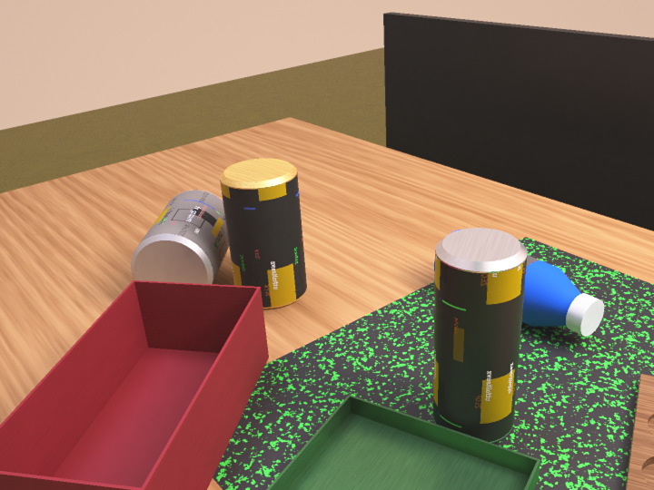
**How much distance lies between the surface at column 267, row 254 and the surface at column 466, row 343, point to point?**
22 cm

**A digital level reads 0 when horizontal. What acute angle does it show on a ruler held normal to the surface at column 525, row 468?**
1°

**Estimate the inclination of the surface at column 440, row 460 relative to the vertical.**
90°

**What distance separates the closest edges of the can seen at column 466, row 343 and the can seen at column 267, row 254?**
18 cm

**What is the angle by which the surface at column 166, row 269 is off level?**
90°

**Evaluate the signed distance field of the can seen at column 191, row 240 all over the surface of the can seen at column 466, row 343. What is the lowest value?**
23 cm

